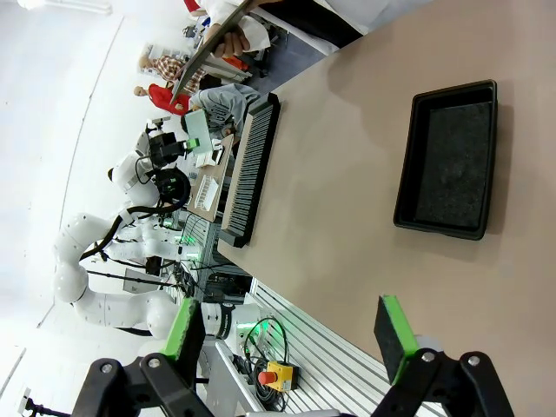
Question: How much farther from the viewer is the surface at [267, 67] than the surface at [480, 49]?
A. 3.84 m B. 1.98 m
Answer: A.

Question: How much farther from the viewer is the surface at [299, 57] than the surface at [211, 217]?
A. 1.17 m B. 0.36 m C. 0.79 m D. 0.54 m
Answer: A.

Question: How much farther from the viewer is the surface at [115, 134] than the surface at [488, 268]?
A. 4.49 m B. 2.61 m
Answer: A.

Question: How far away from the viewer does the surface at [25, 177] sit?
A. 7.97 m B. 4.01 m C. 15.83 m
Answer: B.

